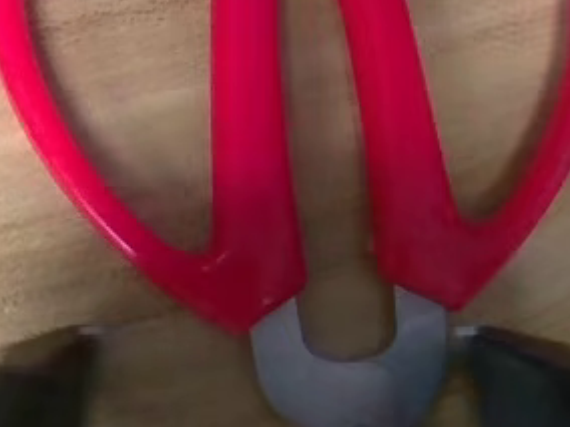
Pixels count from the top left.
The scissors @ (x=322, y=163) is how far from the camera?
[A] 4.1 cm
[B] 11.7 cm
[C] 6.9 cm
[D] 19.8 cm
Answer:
B
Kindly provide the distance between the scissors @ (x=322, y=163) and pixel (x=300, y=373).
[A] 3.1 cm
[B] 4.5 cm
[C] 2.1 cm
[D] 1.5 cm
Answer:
A
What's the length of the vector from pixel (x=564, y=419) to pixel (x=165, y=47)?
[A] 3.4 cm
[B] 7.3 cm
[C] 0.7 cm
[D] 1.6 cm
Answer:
B
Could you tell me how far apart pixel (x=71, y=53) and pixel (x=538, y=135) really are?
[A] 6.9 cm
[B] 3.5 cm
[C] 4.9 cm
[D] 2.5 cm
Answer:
A
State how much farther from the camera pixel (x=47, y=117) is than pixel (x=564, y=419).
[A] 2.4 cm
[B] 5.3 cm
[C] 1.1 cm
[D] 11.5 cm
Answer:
A
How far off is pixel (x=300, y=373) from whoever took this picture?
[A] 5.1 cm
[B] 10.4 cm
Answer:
B
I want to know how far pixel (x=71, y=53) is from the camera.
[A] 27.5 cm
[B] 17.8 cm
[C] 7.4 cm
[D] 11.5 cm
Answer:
D
